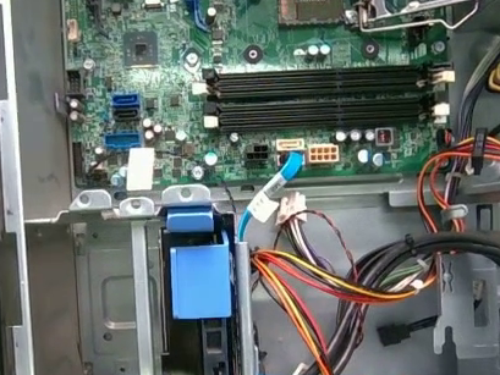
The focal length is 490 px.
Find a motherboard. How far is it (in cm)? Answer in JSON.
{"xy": [219, 53], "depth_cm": 31.0}
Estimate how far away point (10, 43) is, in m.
0.163
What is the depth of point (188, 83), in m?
0.312
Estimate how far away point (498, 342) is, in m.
0.272
